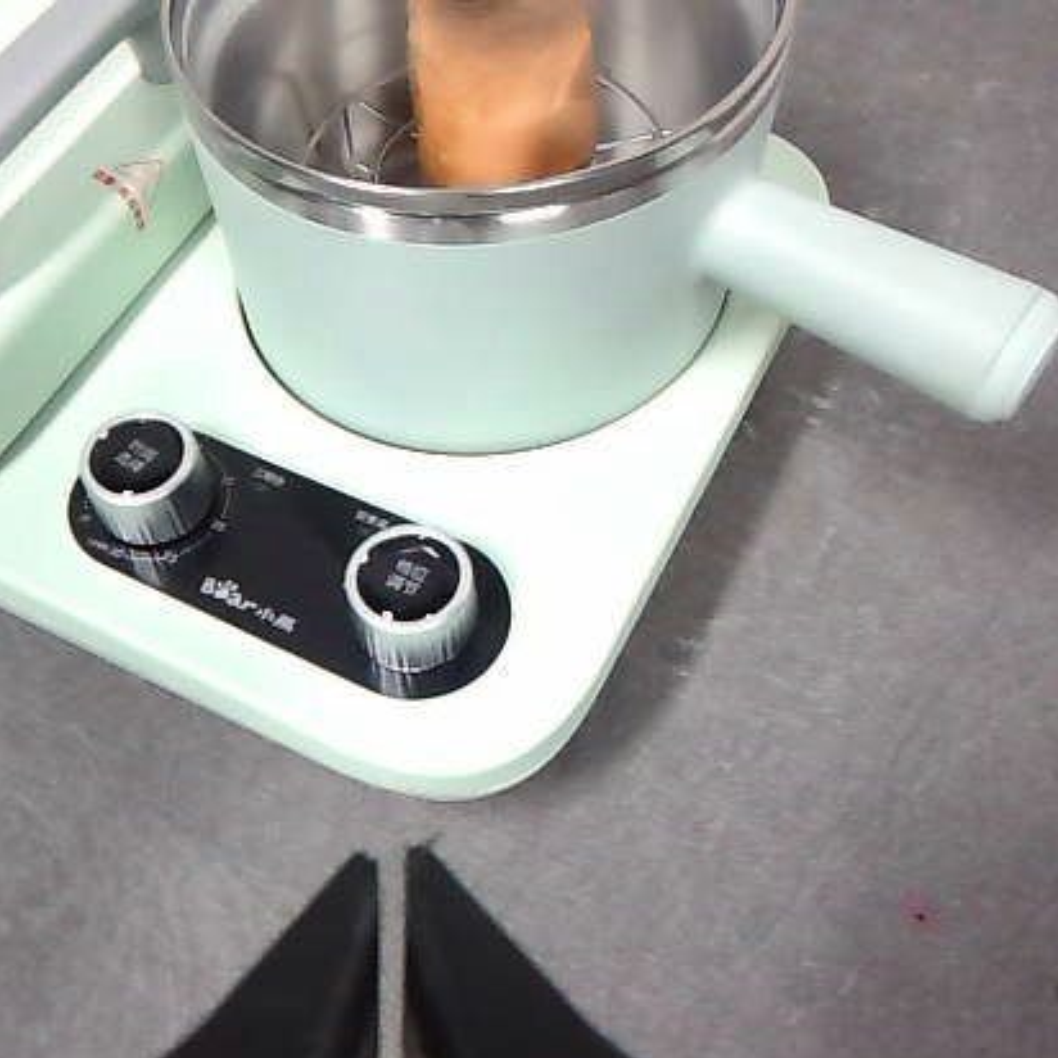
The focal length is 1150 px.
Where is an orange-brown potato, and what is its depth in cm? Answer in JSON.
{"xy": [499, 88], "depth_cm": 28.8}
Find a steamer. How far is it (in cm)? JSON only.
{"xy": [468, 319], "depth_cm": 28.6}
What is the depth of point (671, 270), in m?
0.291
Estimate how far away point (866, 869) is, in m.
0.320
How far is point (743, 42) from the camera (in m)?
0.304
